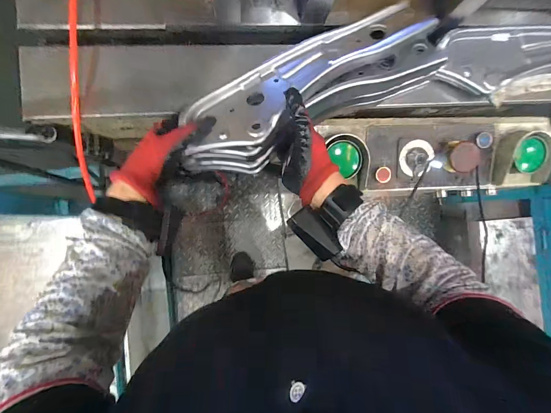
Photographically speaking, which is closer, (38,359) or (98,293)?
(38,359)

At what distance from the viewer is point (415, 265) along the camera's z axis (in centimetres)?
32.0

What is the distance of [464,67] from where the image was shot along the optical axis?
0.517 m

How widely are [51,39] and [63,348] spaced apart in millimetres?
463

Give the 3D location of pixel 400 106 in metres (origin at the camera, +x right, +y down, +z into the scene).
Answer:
(0.234, -0.186, 0.548)

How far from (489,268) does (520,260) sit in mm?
264

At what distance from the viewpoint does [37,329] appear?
27.9 cm

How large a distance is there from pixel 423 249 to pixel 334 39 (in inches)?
13.56

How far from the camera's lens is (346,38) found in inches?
18.22

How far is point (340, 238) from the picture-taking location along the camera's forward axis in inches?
14.14

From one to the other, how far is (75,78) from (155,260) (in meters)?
1.021

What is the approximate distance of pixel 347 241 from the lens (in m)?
0.359

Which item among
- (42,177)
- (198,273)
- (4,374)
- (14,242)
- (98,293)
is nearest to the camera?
(4,374)

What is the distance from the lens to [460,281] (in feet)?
0.986

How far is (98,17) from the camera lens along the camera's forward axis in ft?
1.556

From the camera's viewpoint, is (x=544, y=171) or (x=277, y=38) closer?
(x=277, y=38)

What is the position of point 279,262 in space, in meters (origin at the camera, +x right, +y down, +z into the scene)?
(0.019, 0.253, 1.336)

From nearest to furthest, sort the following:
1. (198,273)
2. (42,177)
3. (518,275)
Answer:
1. (42,177)
2. (198,273)
3. (518,275)

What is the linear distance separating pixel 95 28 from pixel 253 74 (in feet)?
0.857

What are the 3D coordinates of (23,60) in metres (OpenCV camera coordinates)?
(-0.382, -0.221, 0.456)

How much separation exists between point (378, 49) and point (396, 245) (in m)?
0.305

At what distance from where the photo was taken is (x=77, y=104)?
45.7 cm

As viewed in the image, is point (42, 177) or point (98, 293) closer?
point (98, 293)
